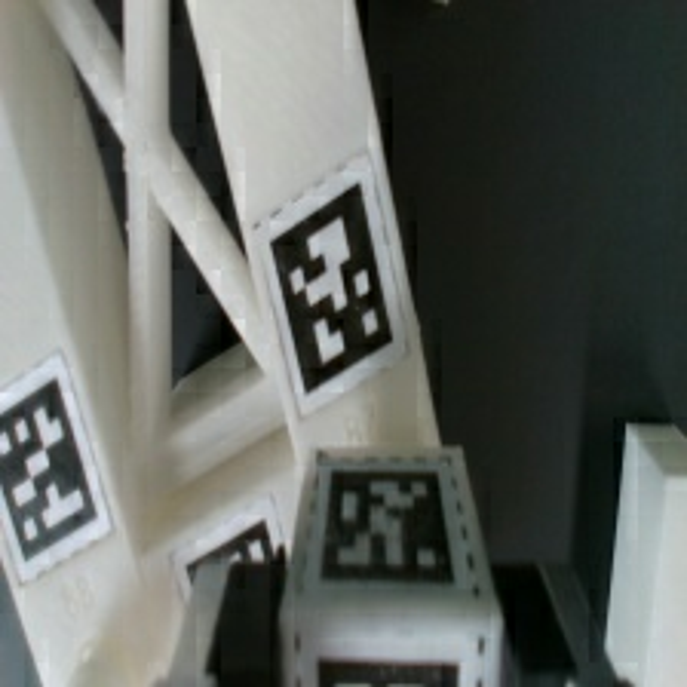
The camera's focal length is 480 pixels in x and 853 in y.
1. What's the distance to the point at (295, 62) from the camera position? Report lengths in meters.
0.098 meters
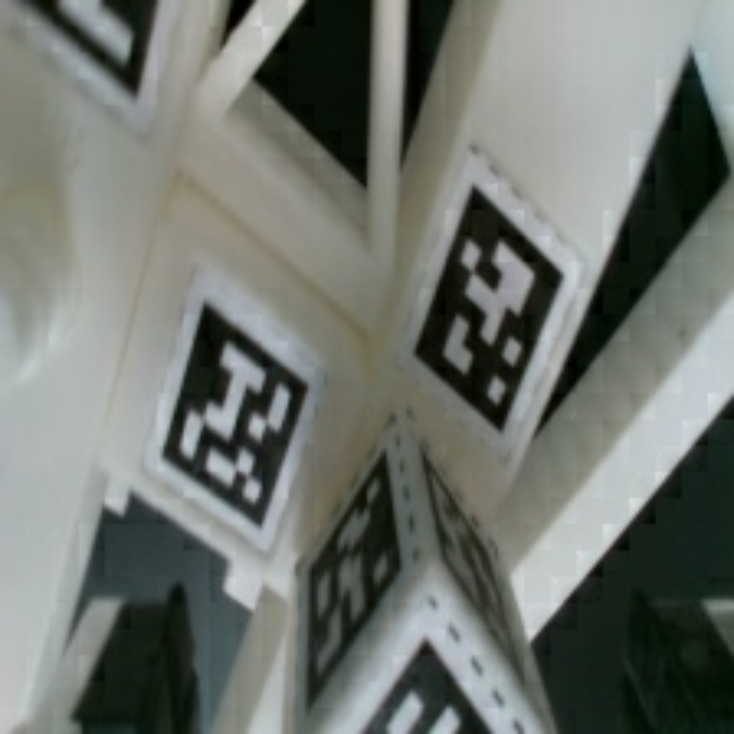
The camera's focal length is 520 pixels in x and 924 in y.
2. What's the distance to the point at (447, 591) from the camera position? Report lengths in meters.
0.068 meters
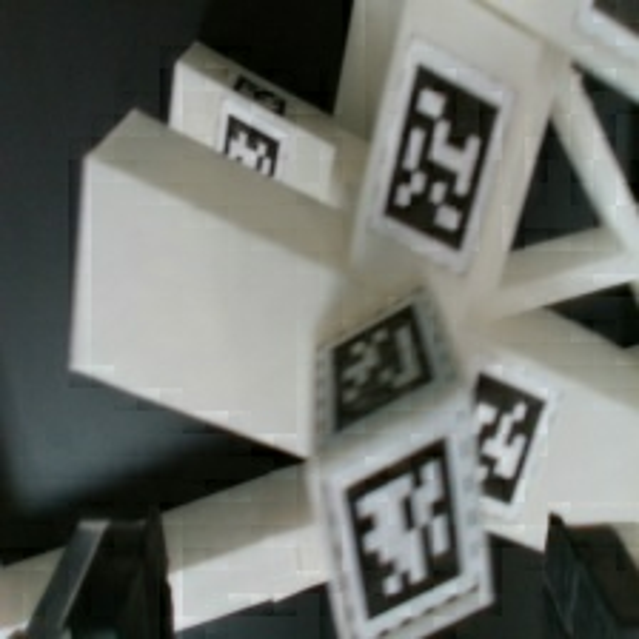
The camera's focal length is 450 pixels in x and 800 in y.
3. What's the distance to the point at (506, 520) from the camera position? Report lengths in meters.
0.130 meters
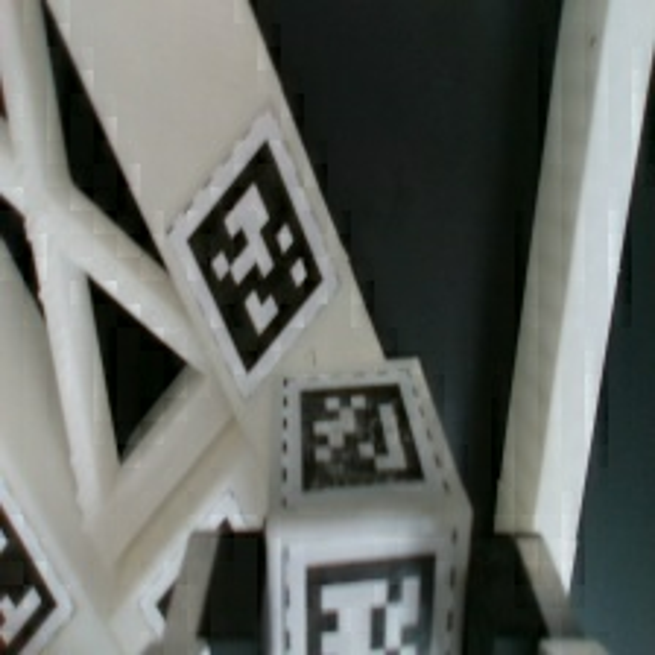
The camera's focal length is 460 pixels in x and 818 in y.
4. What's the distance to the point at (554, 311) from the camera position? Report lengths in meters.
0.188 meters
